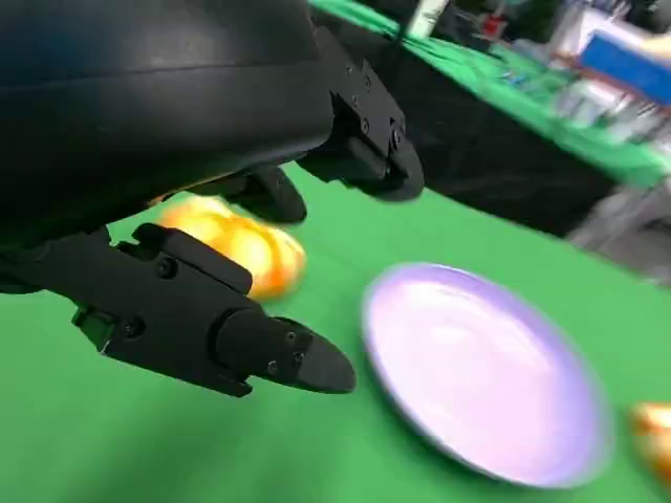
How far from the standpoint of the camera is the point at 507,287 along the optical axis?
1.431 feet

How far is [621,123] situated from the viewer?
3.434 ft

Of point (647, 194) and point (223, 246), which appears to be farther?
point (647, 194)

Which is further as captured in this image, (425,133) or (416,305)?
(425,133)

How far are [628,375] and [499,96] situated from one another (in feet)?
1.765

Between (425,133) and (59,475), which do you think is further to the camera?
(425,133)

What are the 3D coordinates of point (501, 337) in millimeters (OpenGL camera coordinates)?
(140, -74, -360)

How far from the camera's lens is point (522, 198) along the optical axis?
0.886 m

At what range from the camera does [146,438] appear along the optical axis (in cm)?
21.1

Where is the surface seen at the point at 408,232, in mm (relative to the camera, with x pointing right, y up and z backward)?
(73, 23, -454)

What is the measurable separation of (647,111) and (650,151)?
0.375 ft

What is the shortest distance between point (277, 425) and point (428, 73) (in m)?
0.678

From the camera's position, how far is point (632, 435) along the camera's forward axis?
0.332 metres

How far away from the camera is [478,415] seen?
0.288 metres

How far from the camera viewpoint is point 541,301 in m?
0.439

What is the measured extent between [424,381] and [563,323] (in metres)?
0.213

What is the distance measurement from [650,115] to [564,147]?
1.483 feet

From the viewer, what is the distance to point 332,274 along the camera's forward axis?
1.174 feet

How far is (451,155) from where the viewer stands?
31.91 inches

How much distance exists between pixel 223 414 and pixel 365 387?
0.095 m

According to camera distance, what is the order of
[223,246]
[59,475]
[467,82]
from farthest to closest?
[467,82] → [223,246] → [59,475]

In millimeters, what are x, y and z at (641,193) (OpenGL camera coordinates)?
(692, 139, -943)

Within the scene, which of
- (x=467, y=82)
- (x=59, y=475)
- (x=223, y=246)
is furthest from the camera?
(x=467, y=82)
